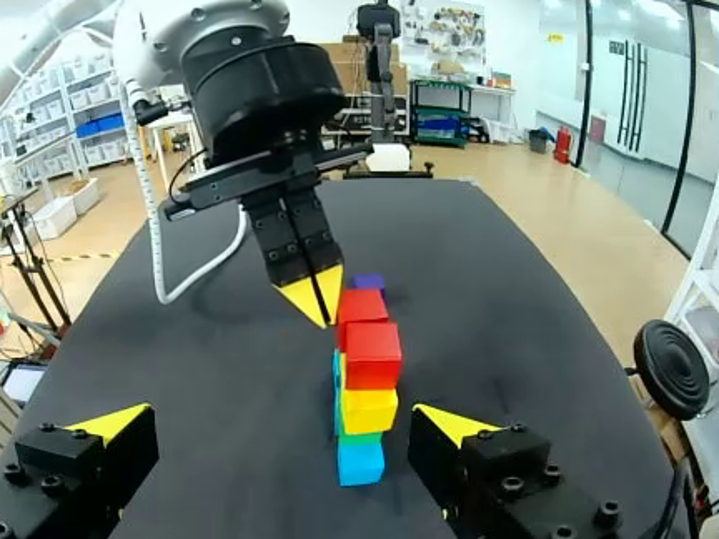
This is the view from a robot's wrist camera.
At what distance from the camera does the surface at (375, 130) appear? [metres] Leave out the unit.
2.545

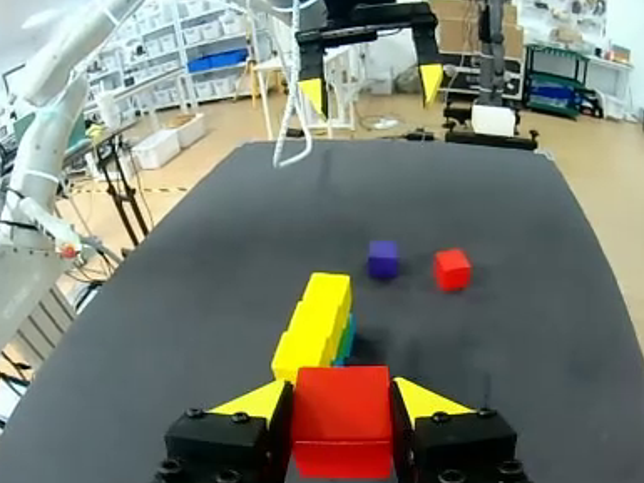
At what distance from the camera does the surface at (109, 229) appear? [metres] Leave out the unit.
2.222

